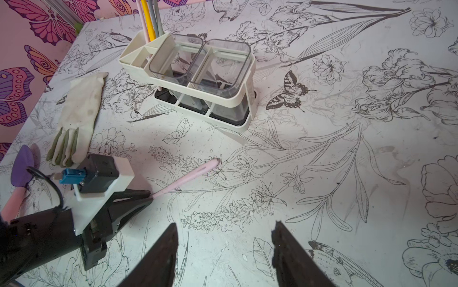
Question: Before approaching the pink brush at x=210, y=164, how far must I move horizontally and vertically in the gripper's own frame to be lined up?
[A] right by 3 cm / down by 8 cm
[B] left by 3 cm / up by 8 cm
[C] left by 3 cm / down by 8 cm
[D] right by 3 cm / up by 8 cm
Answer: C

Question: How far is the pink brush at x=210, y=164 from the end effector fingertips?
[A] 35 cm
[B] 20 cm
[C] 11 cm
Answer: B

